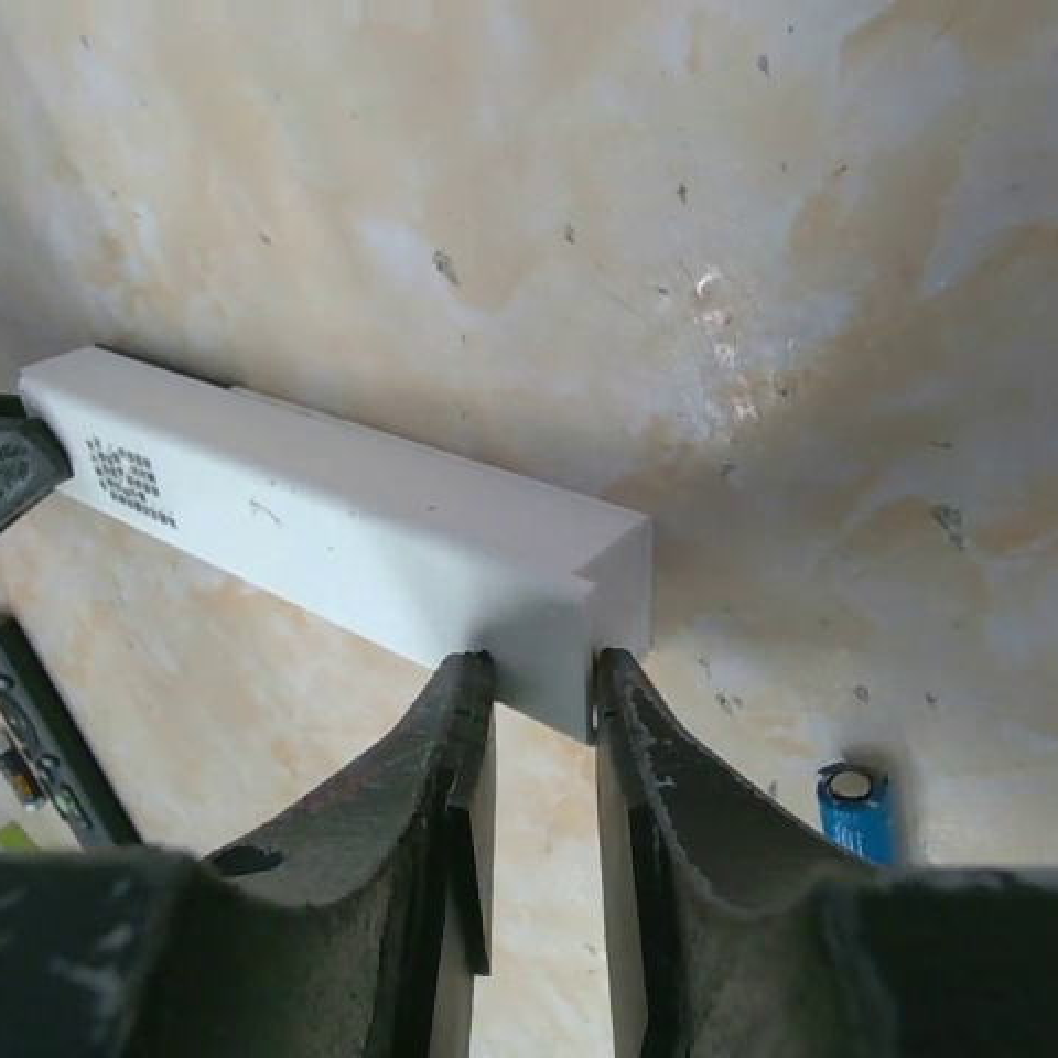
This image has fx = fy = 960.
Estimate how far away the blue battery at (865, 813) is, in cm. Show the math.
Physical size ≈ 1.0 cm
Edges: (820, 817), (890, 811)
Size in pixels = √((890 − 820)² + (817 − 811)²) = 70 px
Depth = focal length × physical size ÷ size in pixels = 960 × 1.0 ÷ 70 = 13.7 cm
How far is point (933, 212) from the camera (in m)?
0.104
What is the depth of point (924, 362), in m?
0.112
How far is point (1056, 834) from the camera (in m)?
0.130
